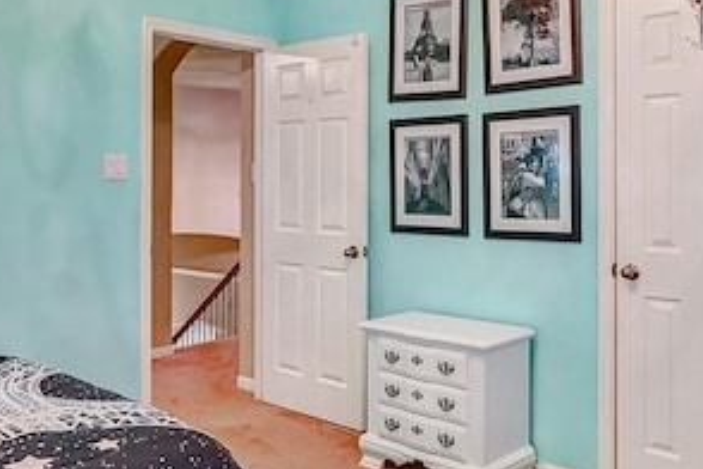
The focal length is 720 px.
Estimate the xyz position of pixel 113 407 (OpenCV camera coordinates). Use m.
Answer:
(-0.64, 0.46, 1.97)

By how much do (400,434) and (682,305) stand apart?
4.26ft

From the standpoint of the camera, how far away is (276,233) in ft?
13.6

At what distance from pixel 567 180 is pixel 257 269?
2.01 metres

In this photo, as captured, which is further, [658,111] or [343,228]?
[343,228]

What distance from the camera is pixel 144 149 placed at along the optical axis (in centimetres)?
348

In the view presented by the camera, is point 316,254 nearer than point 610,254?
No

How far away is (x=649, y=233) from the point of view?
286 centimetres

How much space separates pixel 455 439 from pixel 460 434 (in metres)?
0.03

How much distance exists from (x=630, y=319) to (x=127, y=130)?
2.40 meters

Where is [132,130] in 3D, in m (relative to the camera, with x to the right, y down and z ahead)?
(-1.06, -0.51, 3.44)

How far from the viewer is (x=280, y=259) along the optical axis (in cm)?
413

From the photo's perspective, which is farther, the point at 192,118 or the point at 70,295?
the point at 192,118

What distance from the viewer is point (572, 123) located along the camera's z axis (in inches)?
119

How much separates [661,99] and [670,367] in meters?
1.04

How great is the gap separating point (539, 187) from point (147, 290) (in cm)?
192

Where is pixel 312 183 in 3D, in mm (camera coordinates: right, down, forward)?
(-219, -294, 3976)

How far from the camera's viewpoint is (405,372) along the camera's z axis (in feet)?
10.6

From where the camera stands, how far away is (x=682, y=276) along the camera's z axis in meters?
2.79

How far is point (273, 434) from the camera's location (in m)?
3.75

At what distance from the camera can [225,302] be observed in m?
6.59

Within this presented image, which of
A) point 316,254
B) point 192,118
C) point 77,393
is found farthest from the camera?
point 192,118

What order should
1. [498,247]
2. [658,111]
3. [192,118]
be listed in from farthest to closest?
1. [192,118]
2. [498,247]
3. [658,111]
